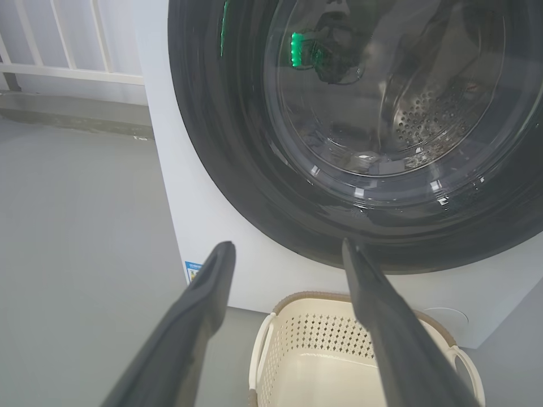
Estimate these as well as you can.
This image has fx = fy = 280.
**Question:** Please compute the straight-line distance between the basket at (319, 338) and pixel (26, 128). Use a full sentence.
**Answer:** The distance separating the basket at (319, 338) and pixel (26, 128) is roughly 1603 mm.

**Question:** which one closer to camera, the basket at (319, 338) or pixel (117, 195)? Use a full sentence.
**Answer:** Looking at the basket at (319, 338) and pixel (117, 195), what sits nearer the lens is the basket at (319, 338).

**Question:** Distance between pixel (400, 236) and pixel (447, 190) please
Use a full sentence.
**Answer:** From pixel (400, 236) to pixel (447, 190) it is 86 mm.

